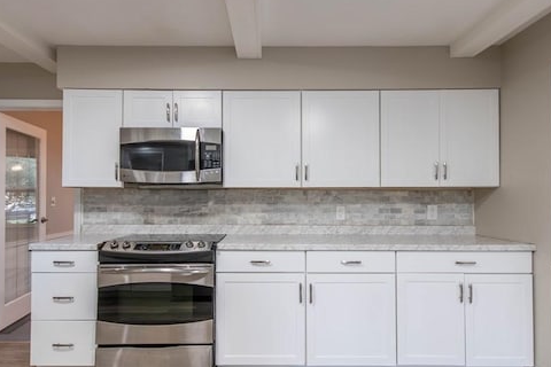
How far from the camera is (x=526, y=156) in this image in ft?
8.72

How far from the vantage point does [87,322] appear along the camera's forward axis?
102 inches

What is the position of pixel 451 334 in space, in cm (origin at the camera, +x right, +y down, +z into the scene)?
(114, 98, 260)

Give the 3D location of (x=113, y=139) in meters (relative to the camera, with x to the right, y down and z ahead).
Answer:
(-1.19, -0.32, 2.95)

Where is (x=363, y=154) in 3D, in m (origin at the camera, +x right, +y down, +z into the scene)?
(0.64, -0.21, 2.97)

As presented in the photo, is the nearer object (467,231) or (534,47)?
(534,47)

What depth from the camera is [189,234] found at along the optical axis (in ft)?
10.6

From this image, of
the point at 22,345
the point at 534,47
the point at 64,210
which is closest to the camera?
the point at 534,47

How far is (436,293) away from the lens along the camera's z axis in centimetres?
262

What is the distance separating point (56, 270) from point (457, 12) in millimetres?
2984

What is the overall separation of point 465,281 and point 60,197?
4.30 metres

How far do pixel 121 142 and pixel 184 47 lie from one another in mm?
833

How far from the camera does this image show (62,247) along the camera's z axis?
8.54 ft

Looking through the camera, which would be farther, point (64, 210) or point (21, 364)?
point (64, 210)

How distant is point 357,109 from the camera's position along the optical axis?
2.98m

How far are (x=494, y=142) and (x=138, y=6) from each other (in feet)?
8.42

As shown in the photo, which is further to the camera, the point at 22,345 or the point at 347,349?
the point at 22,345

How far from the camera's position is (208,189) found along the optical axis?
328cm

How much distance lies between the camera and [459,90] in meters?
2.98

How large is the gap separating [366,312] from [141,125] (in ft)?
6.74

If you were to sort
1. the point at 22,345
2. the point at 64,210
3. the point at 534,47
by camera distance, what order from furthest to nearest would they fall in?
the point at 64,210 > the point at 22,345 > the point at 534,47

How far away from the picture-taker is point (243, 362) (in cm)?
261

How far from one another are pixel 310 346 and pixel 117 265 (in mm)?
1350
